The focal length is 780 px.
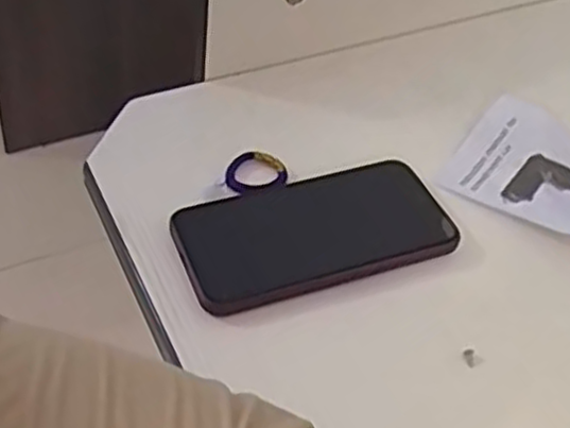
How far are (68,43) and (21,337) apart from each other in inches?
57.10

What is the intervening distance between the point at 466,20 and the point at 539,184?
0.179 meters

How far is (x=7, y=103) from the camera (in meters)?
1.582

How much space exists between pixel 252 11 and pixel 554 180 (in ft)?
0.773

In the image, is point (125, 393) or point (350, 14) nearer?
point (125, 393)

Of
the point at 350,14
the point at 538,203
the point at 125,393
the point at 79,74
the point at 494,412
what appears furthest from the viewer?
the point at 79,74

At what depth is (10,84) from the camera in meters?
1.574

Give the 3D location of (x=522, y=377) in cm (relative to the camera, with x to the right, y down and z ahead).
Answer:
(12.3, 8.5, 43.0)

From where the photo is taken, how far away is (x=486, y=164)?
53.7 cm

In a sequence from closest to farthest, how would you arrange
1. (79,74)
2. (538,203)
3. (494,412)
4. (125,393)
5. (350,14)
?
(125,393) → (494,412) → (538,203) → (350,14) → (79,74)

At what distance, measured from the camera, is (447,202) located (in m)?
0.510

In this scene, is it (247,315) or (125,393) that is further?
(247,315)

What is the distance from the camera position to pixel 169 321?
1.477 feet

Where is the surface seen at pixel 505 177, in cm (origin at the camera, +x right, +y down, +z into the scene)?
(14.6, -2.5, 53.5)

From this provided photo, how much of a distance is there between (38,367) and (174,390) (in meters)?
0.050

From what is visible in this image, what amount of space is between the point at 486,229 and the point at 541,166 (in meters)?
0.074

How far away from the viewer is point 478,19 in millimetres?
647

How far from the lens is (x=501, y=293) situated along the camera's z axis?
1.517 ft

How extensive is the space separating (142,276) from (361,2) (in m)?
0.280

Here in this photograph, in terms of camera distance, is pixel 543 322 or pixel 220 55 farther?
pixel 220 55

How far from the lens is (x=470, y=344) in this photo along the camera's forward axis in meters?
0.437

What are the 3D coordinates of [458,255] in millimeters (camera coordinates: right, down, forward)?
(102, 24, 480)

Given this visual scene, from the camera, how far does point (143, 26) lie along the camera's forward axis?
5.418 feet
